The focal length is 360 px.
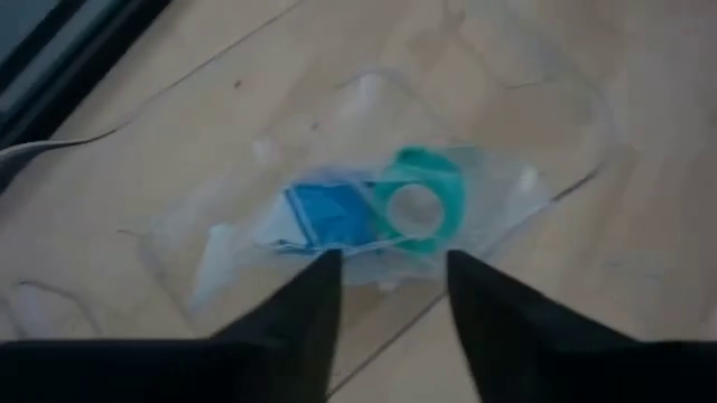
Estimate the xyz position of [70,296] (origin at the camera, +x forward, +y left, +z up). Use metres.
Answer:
(0.233, 0.189, -0.059)

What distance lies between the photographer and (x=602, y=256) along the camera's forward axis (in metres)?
0.255

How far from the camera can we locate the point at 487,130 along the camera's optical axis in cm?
27.3

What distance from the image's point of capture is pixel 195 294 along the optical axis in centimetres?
23.7

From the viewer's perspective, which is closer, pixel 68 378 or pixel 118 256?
pixel 68 378

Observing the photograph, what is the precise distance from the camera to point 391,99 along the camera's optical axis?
0.903 ft

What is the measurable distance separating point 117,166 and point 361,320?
0.201 meters

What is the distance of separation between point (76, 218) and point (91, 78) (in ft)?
0.343

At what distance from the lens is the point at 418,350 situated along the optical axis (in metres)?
0.235

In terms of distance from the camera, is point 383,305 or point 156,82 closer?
point 383,305

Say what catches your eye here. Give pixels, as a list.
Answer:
- teal roll [420, 202]

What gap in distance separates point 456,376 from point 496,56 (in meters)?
0.240

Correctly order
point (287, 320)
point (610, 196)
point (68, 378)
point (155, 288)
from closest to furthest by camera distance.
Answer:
1. point (68, 378)
2. point (287, 320)
3. point (155, 288)
4. point (610, 196)

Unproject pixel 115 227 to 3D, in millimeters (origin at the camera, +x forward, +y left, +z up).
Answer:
(244, 166, -16)

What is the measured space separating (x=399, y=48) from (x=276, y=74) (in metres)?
0.098

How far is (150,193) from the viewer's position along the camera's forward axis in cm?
25.1

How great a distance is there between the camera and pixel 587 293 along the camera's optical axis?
249 millimetres

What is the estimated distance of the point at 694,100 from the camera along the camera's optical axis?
0.287 m
